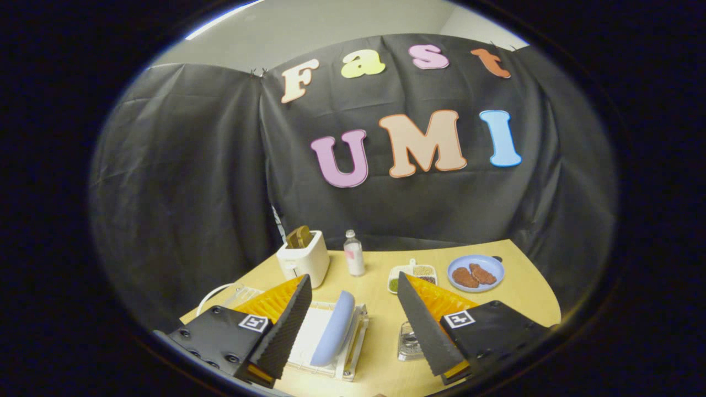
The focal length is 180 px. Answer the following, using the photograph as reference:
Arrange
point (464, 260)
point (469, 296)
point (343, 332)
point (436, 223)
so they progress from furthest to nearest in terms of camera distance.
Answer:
point (436, 223)
point (464, 260)
point (469, 296)
point (343, 332)

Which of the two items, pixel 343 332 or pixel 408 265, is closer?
pixel 343 332

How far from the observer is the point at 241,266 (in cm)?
71.8

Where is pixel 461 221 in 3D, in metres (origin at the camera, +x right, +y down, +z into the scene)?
(0.480, 0.085, 0.743)

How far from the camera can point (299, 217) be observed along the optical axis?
1.01 m

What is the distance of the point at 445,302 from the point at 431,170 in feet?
2.45

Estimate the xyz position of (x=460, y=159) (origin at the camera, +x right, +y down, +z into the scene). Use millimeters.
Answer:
(447, -232, 674)

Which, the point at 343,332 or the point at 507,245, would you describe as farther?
the point at 507,245

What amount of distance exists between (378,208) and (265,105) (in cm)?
94.9

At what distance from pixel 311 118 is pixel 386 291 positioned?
955 mm

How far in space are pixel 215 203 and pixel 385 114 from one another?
896 millimetres

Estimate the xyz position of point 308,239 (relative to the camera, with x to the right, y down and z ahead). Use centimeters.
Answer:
(-18.1, 14.1, 62.4)

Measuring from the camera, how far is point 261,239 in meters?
0.86

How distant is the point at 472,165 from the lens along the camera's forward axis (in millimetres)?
660

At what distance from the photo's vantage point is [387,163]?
31.39 inches

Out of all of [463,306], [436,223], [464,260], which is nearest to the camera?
[463,306]

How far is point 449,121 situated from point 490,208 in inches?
18.84

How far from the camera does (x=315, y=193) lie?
3.101 feet

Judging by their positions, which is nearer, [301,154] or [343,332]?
[343,332]

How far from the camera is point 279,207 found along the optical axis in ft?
3.26

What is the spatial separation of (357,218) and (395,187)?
278mm

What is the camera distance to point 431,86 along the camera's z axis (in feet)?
1.98

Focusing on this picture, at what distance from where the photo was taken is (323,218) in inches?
38.63
